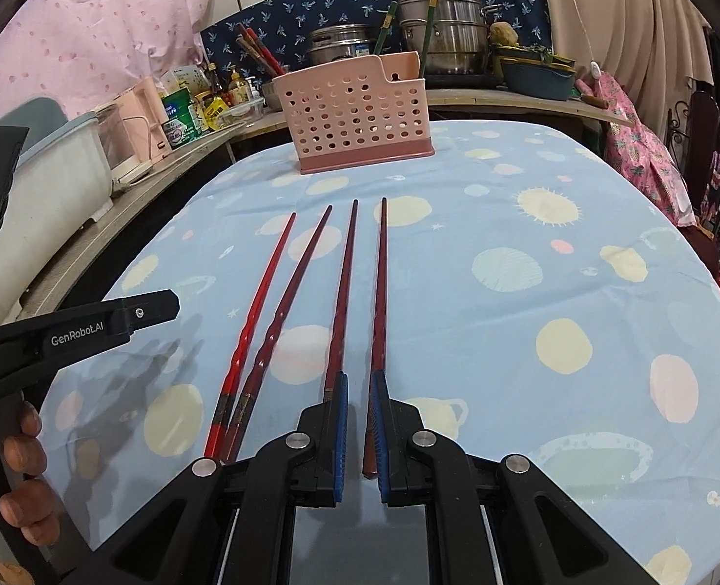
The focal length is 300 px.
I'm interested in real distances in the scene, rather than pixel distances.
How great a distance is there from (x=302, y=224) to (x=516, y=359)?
220 millimetres

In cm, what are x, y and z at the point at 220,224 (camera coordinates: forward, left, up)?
(33.3, 16.8, 8.4)

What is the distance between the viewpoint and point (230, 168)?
0.539m

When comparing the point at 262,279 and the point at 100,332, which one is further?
the point at 262,279

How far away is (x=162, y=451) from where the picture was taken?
13.3 centimetres

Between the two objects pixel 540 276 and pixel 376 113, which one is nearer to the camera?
pixel 540 276

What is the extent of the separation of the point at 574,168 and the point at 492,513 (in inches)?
15.56

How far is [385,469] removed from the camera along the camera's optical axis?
0.211 feet

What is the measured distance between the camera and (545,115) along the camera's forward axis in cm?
60.5

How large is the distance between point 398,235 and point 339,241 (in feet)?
0.158

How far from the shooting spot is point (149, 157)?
54.7cm

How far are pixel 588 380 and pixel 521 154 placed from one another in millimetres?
323

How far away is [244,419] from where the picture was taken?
0.464ft

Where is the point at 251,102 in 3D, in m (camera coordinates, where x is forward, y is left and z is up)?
(0.738, 0.324, 0.576)

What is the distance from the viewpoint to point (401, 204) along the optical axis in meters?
0.271

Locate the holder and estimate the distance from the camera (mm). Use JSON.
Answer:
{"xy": [356, 121], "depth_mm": 341}

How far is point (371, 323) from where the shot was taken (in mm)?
176

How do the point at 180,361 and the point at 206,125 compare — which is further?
the point at 206,125
